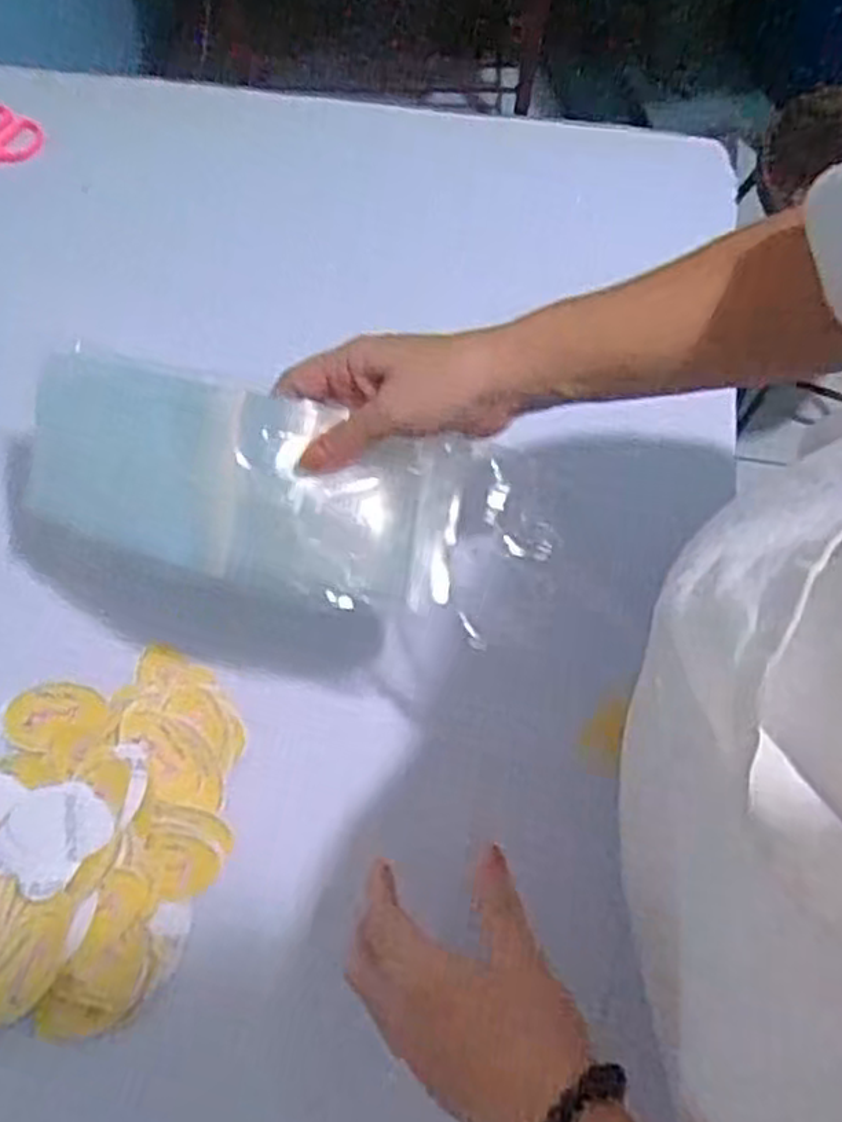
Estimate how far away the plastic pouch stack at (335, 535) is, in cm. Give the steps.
Edges: (30, 439), (551, 562)
True size ~ 30.2 cm
Size in pixels = sqrt((551 - 30)**2 + (562 - 439)**2) = 535 px
Focal length ~ 940 px
Depth = focal length * true size / size in pixels = 940 * 30.2 / 535 = 53.1 cm
